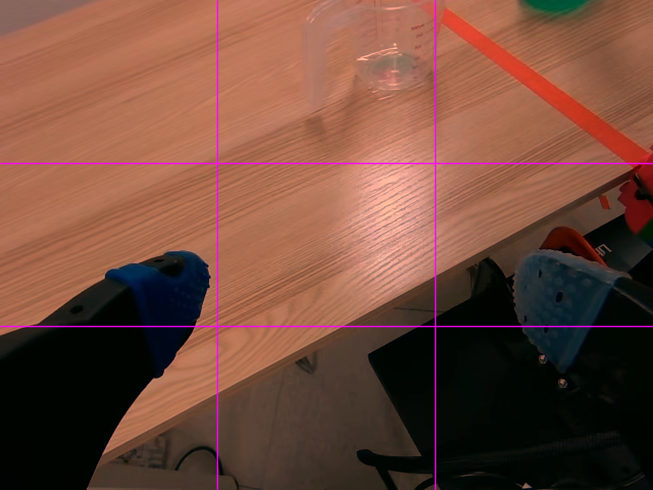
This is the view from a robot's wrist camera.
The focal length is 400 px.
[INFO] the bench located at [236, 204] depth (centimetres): 33.4
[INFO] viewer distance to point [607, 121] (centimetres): 32.7
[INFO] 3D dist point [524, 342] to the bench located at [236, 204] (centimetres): 35.7
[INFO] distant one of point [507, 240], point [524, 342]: point [524, 342]
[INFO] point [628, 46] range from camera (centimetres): 36.8
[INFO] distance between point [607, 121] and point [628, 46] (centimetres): 10.4
